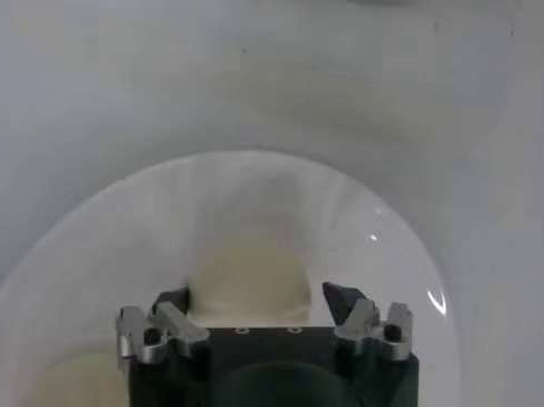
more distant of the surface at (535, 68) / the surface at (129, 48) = The surface at (535, 68)
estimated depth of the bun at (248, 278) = 22.7 centimetres
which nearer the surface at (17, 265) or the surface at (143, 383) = The surface at (143, 383)
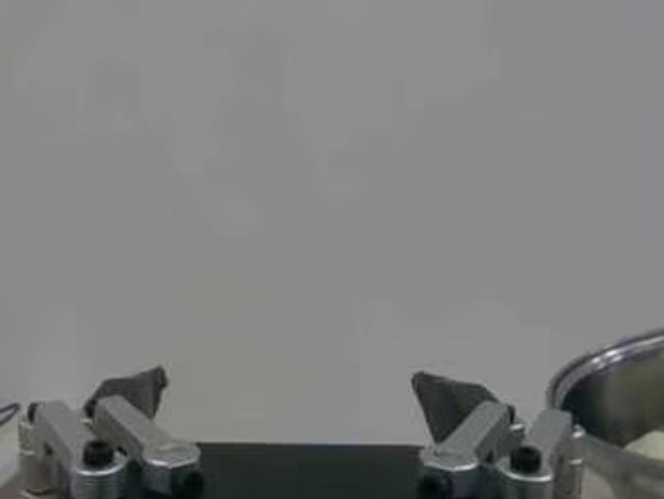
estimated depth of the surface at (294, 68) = 69.0 centimetres
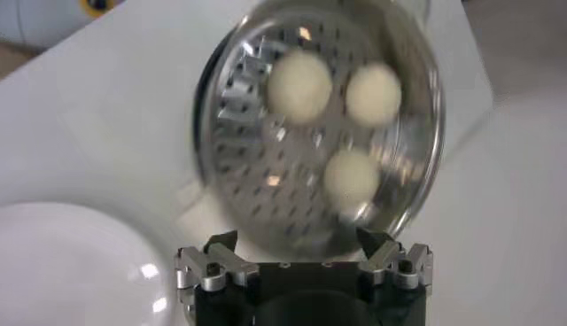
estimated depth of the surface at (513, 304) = 40.1 centimetres
